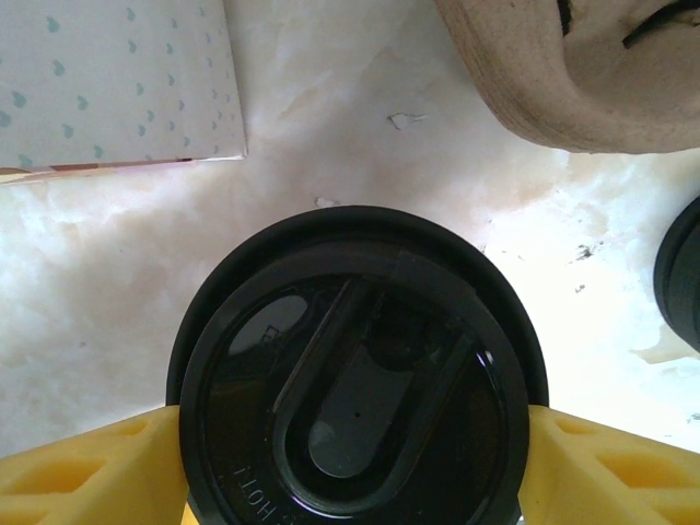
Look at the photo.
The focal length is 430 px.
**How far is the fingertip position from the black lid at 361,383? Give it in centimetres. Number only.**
1.2

